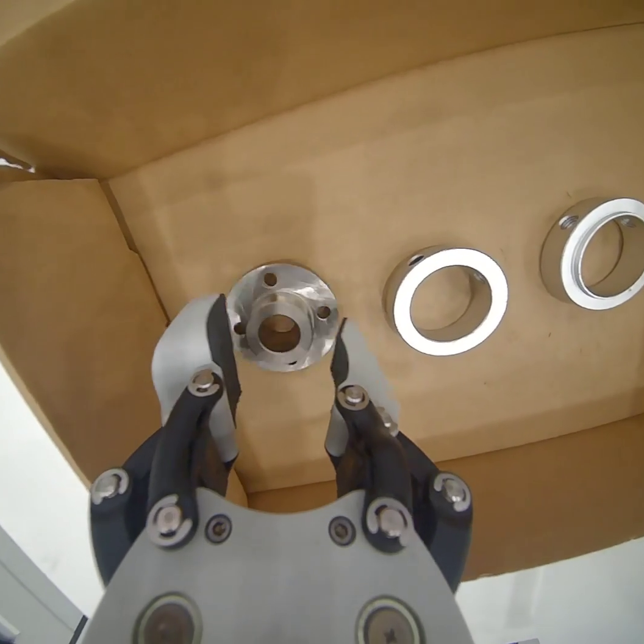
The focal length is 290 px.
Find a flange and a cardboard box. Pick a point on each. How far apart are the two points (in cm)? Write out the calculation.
Flange: at (283, 316), depth ≈ 14.2 cm
Cardboard box: at (197, 144), depth ≈ 12.6 cm
Gap in the image plane ≈ 8.5 cm
Depth gap = 14.2 − 12.6 = 1.6 cm
Straight-line distance = √(gap in the image plane² + depth gap²) = √(8.5² + 1.6²) = 8.6 cm
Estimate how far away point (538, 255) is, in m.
0.13
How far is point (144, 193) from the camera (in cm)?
13.5
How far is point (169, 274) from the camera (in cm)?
14.7
